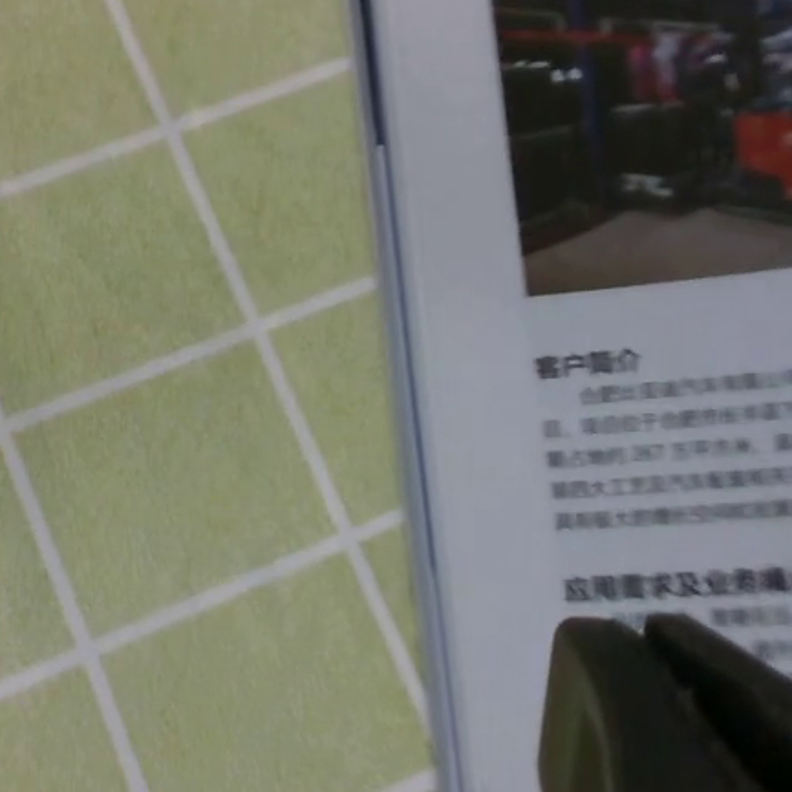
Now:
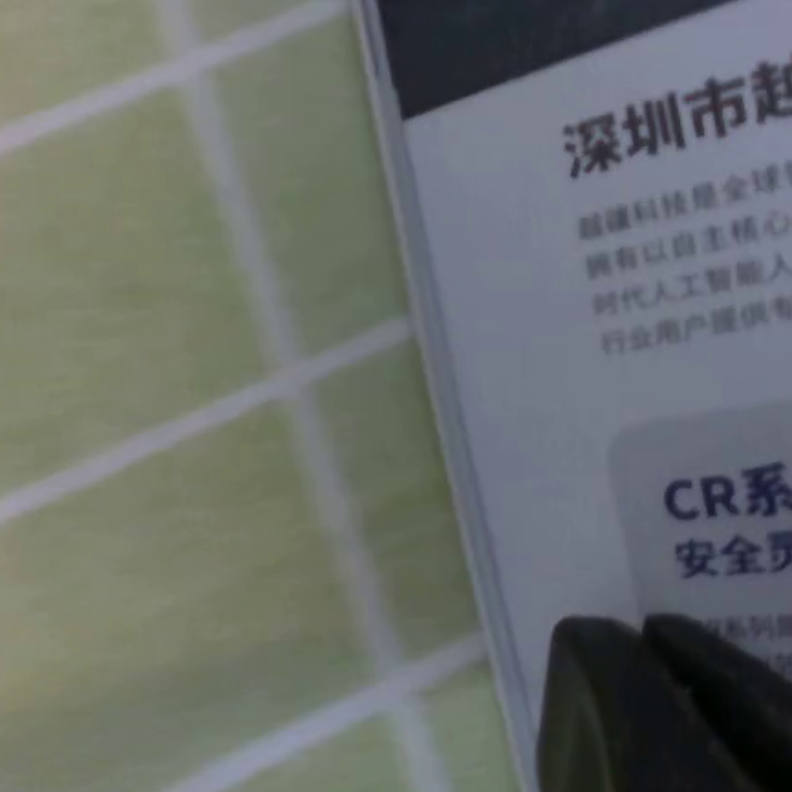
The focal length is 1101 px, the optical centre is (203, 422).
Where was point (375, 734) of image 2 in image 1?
out of view
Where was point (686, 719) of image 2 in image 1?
on the gripper
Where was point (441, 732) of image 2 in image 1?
out of view
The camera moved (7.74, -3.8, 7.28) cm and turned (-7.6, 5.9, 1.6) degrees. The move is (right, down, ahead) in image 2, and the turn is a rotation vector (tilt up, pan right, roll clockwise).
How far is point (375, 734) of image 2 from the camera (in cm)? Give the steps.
In image 1: out of view, so can't triangulate
Depth ≈ 14.8 cm
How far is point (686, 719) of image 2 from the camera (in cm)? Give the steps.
In image 1: it moves with the camera, so can't triangulate
Depth ≈ 8.8 cm
